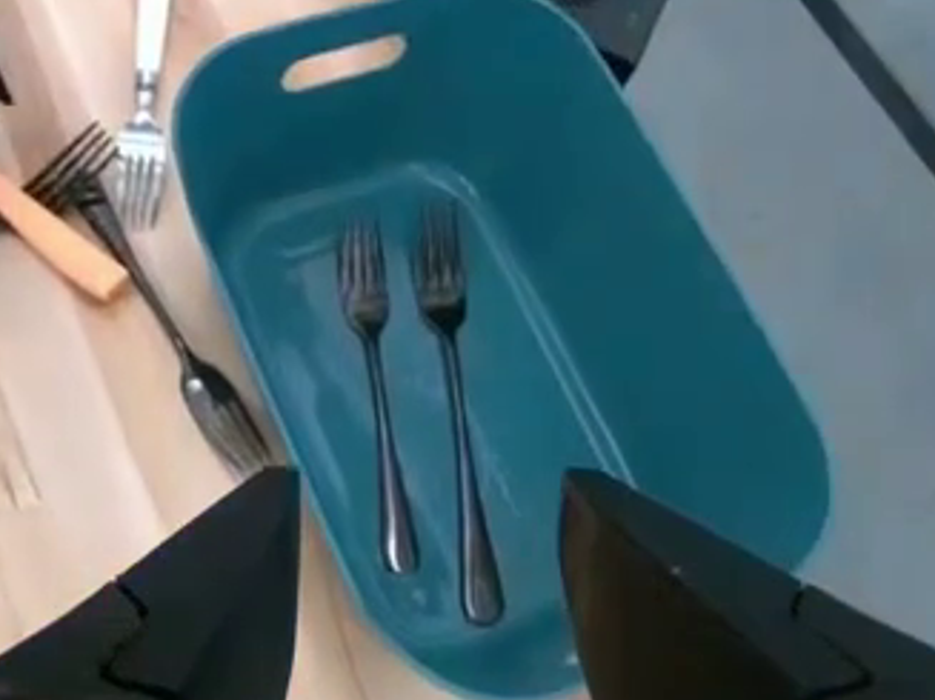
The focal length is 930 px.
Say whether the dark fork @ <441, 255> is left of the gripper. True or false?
False
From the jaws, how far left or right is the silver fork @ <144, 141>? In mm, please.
117 to the left
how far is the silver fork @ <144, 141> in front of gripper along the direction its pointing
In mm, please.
393
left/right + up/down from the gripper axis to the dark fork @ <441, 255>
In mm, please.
37 to the right, 69 down
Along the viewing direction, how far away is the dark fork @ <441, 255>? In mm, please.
482
